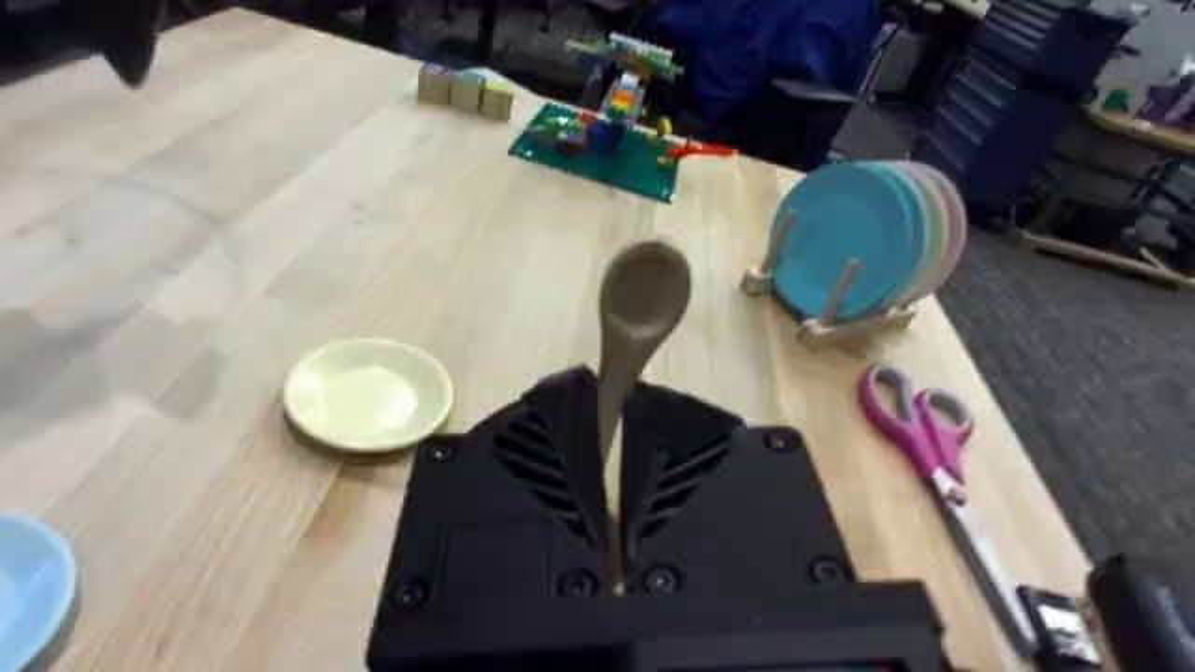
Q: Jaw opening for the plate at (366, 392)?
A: Approximately 7.8 centimeters
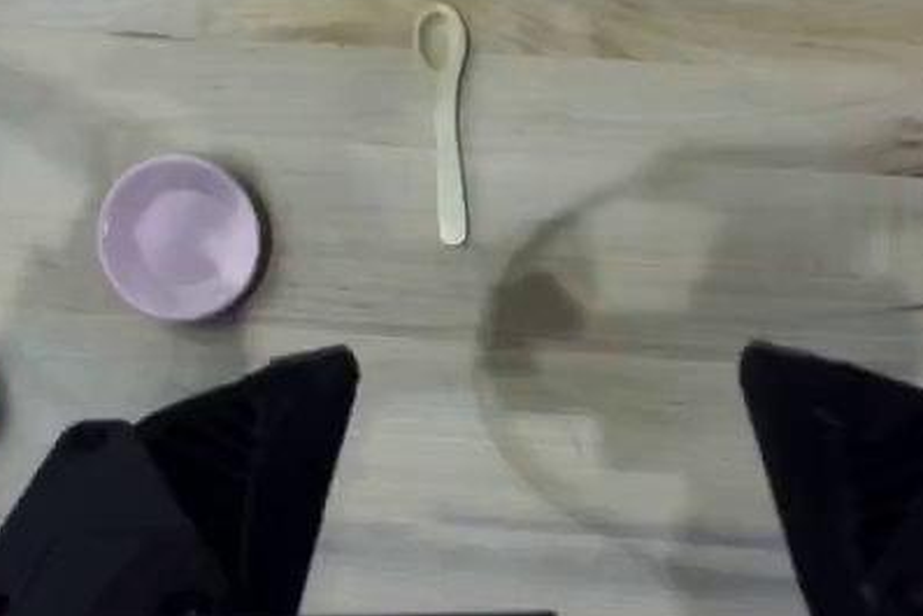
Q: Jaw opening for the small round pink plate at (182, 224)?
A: Approximately 8.0 centimeters
